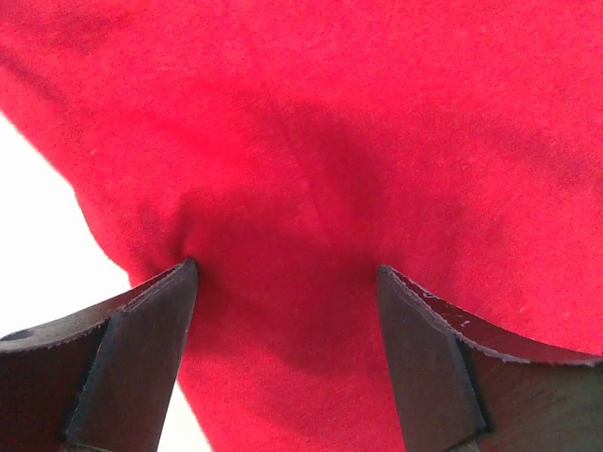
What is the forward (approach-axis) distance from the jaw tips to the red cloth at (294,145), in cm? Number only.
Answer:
2.6
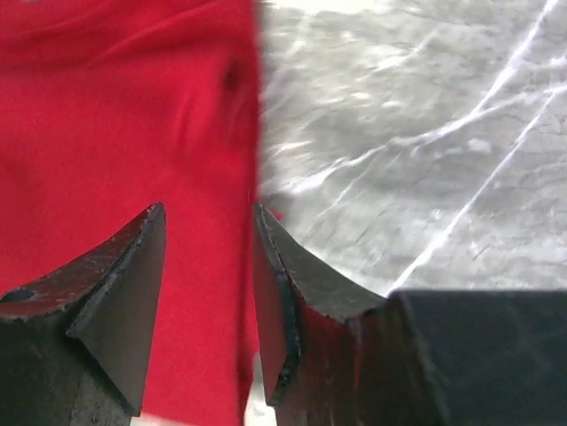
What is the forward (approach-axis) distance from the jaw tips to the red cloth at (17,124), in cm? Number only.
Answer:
7.4
